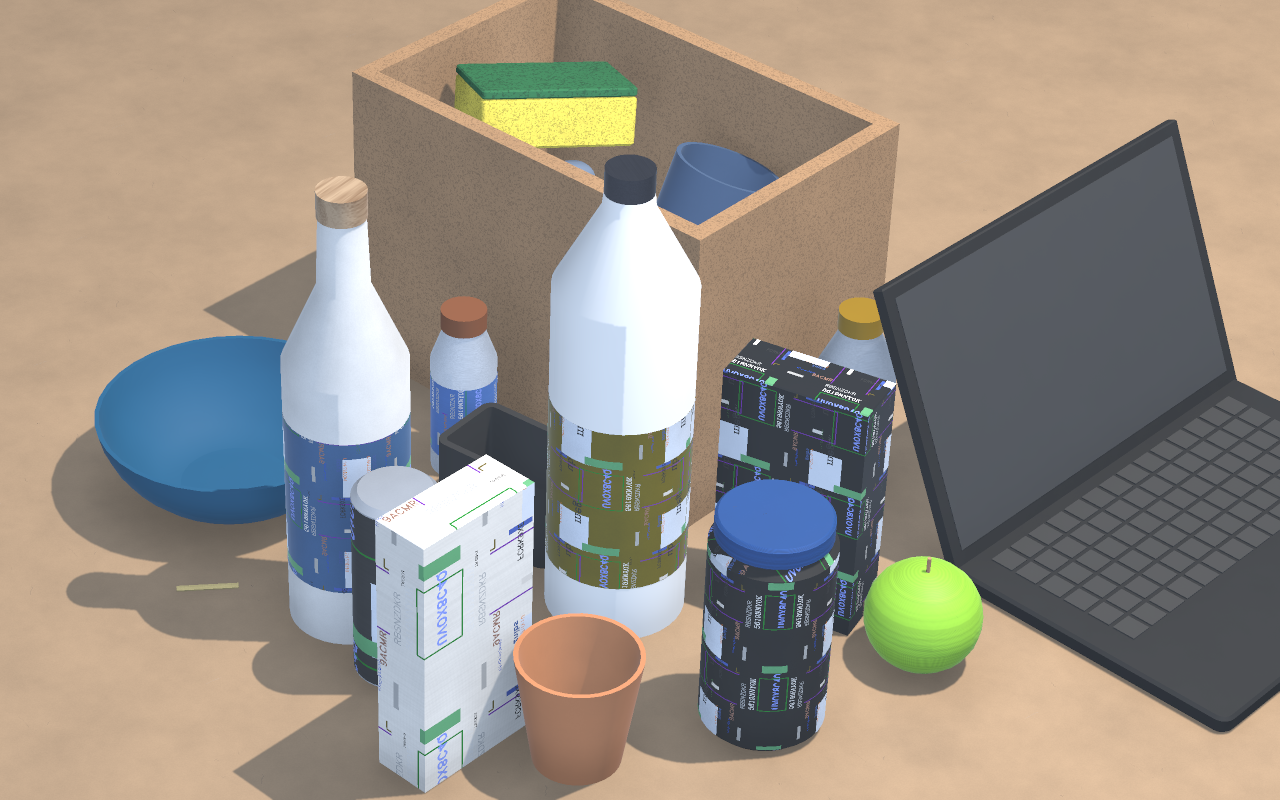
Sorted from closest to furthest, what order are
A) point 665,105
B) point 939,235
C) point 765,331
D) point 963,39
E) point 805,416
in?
point 805,416 → point 765,331 → point 665,105 → point 939,235 → point 963,39

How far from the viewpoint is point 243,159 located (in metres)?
2.359

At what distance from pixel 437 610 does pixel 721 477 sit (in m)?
0.254

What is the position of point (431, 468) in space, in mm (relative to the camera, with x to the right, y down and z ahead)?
(-138, 45, 2039)

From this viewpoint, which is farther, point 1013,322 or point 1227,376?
point 1227,376

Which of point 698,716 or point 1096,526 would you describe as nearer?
point 698,716

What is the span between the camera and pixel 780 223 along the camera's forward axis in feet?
6.336

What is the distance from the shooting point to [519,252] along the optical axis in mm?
1988

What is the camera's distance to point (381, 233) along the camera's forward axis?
2078mm

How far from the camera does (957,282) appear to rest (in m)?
1.940

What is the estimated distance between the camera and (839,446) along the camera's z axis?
183.6cm

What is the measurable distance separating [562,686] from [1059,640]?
0.320 m

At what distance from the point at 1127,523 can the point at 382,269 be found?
0.528 m

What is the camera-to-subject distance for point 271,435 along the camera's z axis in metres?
2.051

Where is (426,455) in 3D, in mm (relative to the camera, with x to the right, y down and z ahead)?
(-142, 37, 2051)

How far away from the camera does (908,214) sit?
7.634 feet

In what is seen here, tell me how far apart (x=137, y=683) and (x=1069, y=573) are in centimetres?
58.5
